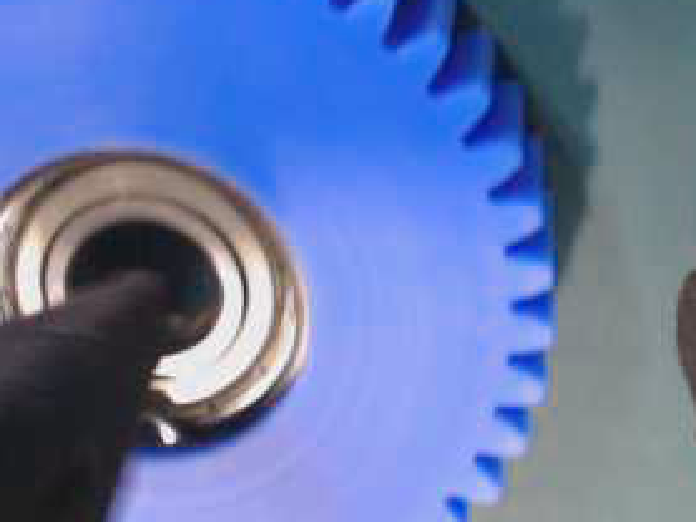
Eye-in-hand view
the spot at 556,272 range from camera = 194 mm
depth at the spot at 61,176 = 176 mm
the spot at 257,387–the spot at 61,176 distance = 32 mm
